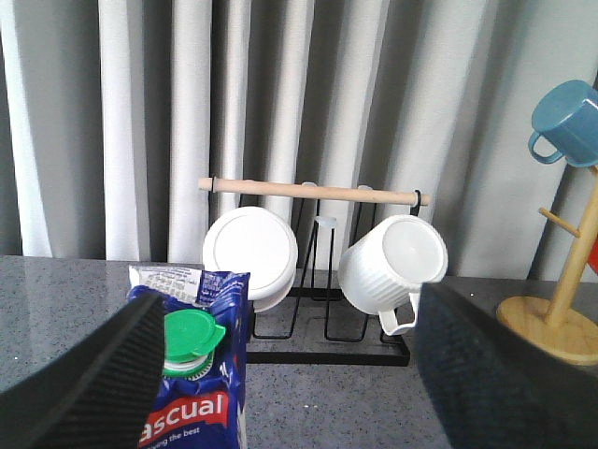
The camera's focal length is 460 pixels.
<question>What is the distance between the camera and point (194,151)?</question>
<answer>Its depth is about 58.8 centimeters.</answer>
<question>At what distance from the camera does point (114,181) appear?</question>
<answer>59.0 centimeters from the camera.</answer>
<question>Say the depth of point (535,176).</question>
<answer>Roughly 66.0 centimeters from the viewpoint.</answer>
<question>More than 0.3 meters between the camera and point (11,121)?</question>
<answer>yes</answer>
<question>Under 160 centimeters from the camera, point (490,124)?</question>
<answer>yes</answer>
